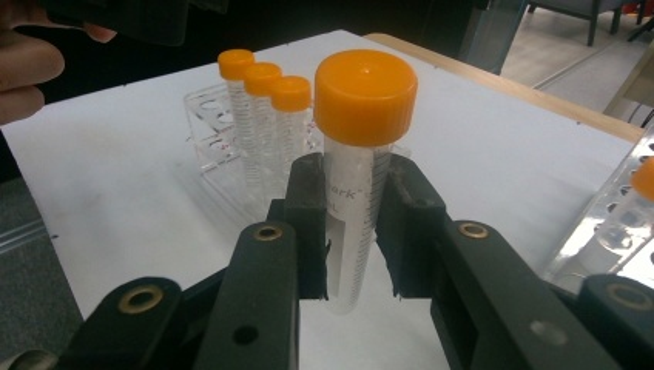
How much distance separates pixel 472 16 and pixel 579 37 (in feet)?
7.76

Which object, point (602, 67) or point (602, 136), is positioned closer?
point (602, 136)

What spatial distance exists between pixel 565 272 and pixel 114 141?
372mm

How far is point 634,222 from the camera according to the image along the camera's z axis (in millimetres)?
129

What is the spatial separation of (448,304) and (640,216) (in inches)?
4.31

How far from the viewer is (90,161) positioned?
0.997 feet

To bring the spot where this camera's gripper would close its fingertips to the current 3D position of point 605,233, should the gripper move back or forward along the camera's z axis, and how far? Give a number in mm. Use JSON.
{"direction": "forward", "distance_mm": 28}

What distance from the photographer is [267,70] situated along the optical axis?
0.18 metres

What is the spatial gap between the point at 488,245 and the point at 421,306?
0.540ft

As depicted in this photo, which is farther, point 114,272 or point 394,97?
point 114,272

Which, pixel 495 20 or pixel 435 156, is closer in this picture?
pixel 435 156

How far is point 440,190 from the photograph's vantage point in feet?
0.97

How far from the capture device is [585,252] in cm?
15.1

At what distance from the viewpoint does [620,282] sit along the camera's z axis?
60mm

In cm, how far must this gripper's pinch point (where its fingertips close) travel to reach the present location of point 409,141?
25.8

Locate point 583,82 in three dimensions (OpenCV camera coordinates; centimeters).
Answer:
(173.1, -69.0, 223.9)

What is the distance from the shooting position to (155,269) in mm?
225

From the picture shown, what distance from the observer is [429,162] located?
325 millimetres

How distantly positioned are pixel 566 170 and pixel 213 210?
333 millimetres

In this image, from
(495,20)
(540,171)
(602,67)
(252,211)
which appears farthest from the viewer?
(602,67)

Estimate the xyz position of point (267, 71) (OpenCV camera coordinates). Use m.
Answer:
(-0.031, -0.060, 0.176)

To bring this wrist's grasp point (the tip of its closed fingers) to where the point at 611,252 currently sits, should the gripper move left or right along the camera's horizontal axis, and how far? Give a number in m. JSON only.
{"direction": "right", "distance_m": 0.111}

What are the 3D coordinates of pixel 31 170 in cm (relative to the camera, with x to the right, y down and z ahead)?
(-25.8, -1.3, 29.1)

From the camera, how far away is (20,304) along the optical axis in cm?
85.9

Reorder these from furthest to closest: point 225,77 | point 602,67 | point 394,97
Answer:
point 602,67
point 225,77
point 394,97

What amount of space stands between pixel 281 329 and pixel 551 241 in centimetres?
27.9

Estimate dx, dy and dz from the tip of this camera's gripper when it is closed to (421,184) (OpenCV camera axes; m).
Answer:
(0.014, -0.007, -0.032)
